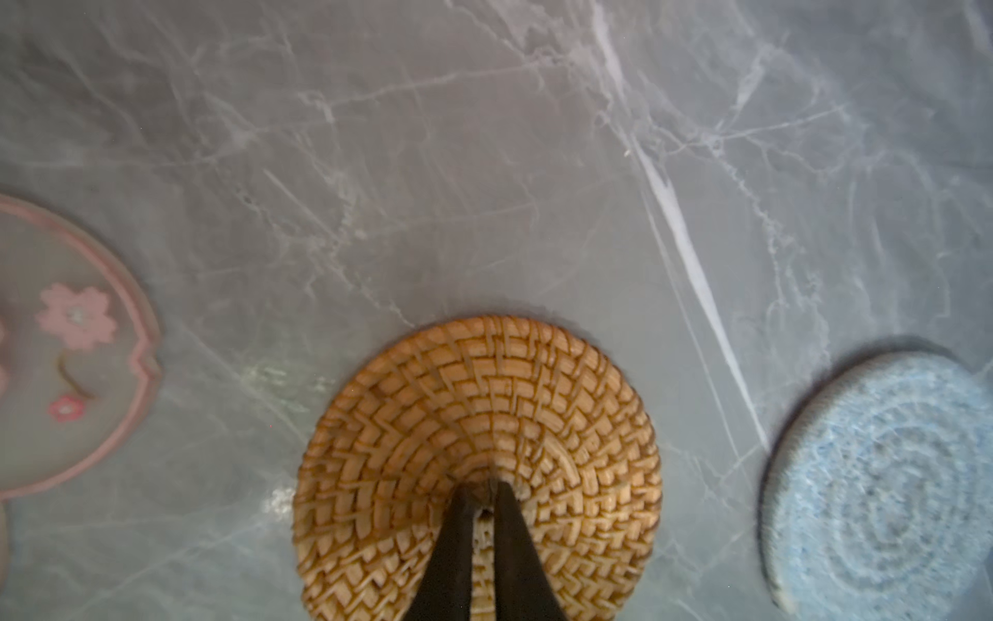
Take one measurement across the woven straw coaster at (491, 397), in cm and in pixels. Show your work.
True size ~ 10.4 cm
Edges: (300, 468), (659, 468)
Apparent size = 659 - 300 = 359 px
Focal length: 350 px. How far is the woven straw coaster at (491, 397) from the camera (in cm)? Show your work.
Depth = focal length * true size / apparent size = 350 * 10.4 / 359 = 10.1 cm
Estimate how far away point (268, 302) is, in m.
0.09
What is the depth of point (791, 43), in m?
0.10
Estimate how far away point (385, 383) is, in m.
0.09
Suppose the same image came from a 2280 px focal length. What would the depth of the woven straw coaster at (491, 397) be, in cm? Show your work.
Depth = focal length * true size / apparent size = 2280 * 10.4 / 359 = 66.1 cm
